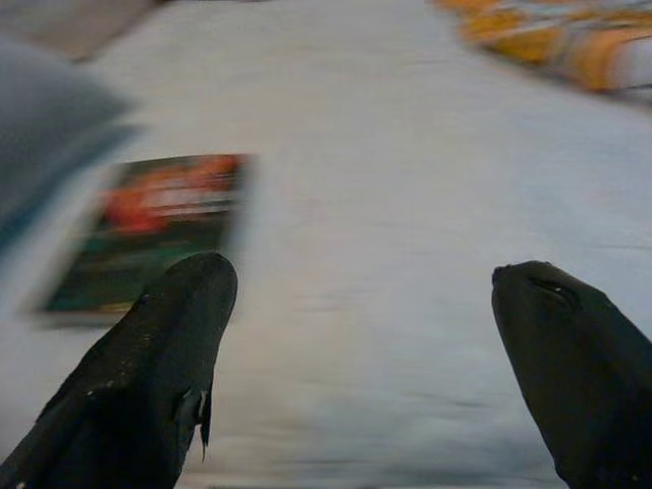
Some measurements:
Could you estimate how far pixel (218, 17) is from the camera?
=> 934 mm.
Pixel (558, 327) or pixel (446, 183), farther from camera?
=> Pixel (446, 183).
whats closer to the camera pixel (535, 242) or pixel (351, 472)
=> Pixel (351, 472).
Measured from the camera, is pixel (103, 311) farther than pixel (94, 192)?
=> Nope.
